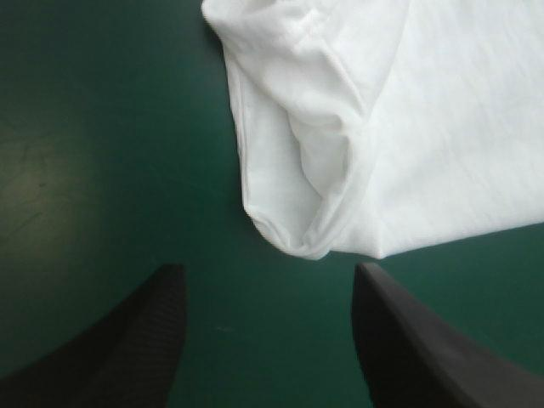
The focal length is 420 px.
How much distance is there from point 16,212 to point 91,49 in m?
0.085

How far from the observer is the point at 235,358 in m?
0.225

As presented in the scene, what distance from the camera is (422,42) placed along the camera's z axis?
20.9 cm

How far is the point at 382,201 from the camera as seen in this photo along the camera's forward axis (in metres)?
0.219

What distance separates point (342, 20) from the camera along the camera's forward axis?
0.587 ft

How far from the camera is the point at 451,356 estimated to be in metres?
0.073

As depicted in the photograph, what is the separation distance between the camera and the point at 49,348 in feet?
0.702

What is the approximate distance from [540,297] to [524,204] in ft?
0.188

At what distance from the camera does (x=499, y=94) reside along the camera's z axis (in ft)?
0.713

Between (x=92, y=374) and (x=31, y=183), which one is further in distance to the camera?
(x=31, y=183)

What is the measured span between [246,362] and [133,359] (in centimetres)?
16.2

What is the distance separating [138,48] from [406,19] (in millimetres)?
129

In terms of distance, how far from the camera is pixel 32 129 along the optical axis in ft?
0.646

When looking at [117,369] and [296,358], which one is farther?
[296,358]

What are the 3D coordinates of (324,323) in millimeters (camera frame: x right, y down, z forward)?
(30, 76, 228)

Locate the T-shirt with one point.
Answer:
(425, 127)

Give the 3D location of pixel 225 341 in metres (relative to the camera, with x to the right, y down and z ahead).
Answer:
(-0.023, 0.084, 0.224)
